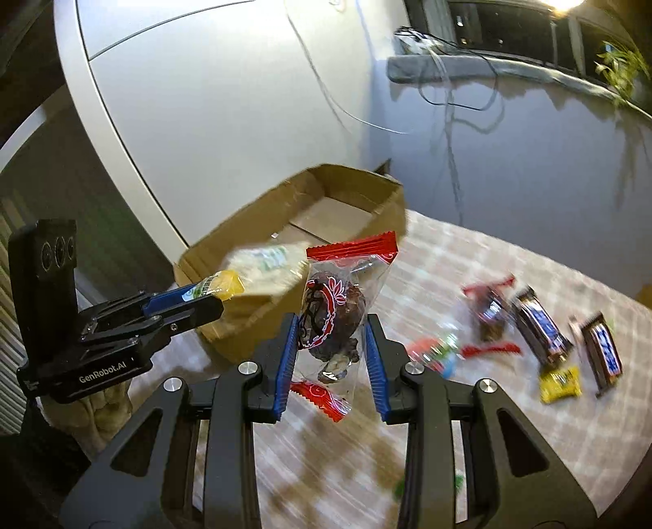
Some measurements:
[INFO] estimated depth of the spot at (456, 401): 62 mm
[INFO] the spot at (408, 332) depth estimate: 213 mm
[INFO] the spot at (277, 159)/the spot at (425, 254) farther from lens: The spot at (277, 159)
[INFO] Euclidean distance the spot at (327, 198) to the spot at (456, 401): 360 mm
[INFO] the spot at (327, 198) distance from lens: 392 mm
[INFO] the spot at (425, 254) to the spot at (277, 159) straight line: 330 mm
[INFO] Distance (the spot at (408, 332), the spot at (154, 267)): 493 mm
